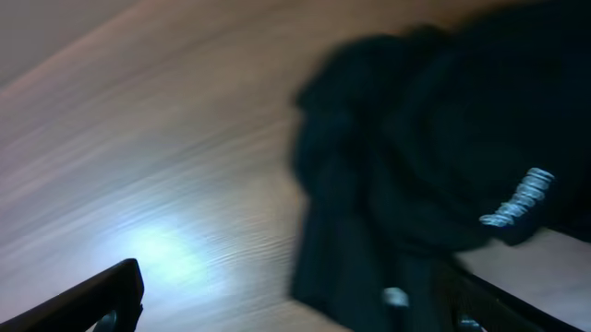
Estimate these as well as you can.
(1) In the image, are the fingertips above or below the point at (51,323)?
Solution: above
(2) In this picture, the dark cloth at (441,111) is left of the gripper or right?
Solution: right
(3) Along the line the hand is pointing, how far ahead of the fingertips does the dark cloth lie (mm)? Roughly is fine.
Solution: about 147mm
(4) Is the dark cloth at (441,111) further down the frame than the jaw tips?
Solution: no
